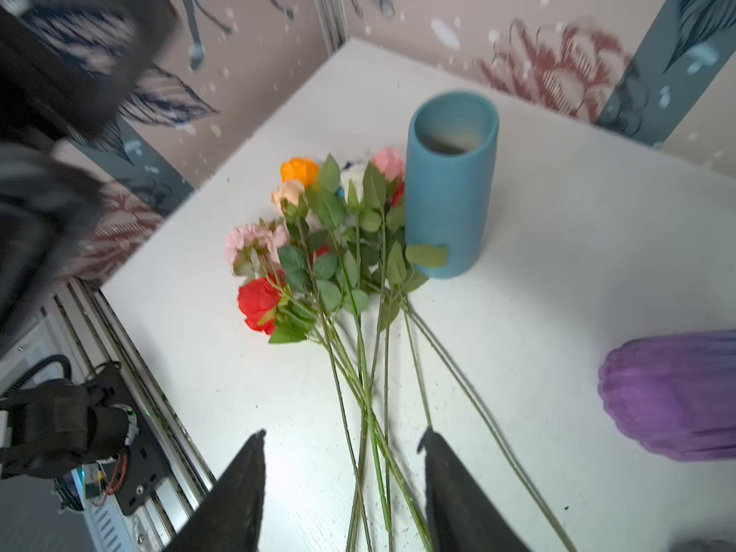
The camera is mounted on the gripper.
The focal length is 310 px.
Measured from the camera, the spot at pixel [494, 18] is 19.3 in away.
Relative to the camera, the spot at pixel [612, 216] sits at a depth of 17.1 in.
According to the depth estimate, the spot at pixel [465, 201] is 11.5 in from the camera.
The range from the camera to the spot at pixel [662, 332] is 14.8 in.
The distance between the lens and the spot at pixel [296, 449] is 15.2 in.
